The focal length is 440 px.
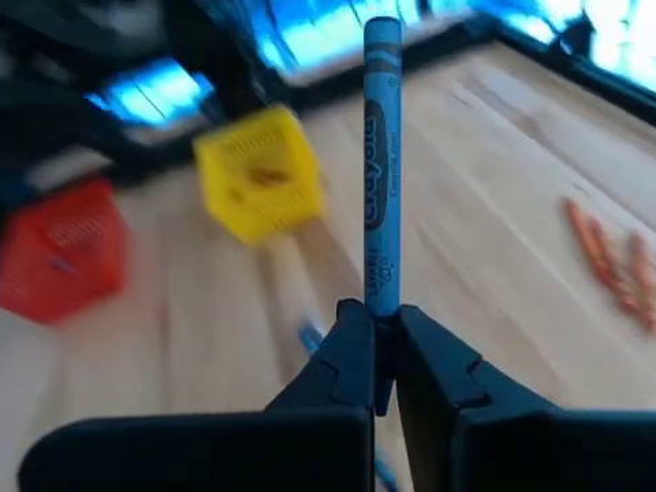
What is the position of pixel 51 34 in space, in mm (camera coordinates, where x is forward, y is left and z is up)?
(194, 119, 91)

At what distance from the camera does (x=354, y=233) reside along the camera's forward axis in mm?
428

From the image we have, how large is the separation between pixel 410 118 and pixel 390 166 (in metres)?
0.472

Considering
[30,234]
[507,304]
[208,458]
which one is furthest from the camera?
[30,234]

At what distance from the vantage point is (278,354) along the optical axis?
354 millimetres

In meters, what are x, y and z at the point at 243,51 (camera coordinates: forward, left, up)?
(0.539, 0.101, 0.236)

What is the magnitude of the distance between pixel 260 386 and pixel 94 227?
0.337 metres

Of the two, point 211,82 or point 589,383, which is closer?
point 589,383

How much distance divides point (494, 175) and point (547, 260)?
0.118m

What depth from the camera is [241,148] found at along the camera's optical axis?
53.4 centimetres

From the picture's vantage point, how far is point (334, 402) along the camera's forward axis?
60 mm

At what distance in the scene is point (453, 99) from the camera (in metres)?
0.547

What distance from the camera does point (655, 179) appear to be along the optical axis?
0.364 meters

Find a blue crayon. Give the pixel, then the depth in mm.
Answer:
[379, 193], 100 mm

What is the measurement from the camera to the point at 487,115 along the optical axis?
0.499 metres

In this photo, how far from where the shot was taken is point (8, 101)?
18.3 centimetres

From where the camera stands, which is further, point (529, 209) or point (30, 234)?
point (30, 234)

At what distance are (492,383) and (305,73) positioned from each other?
678 mm
